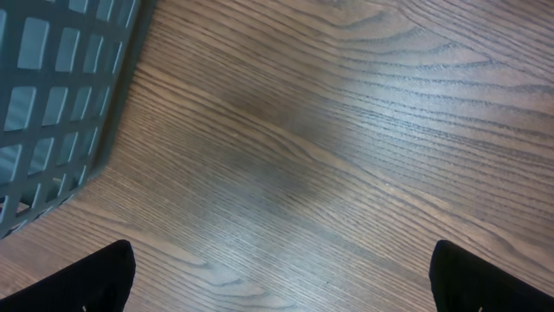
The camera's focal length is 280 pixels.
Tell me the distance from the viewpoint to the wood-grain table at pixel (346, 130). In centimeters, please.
25 centimeters

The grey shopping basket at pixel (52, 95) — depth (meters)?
0.17 meters

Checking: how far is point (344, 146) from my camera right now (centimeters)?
25 centimeters

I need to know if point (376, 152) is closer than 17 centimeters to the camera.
nope

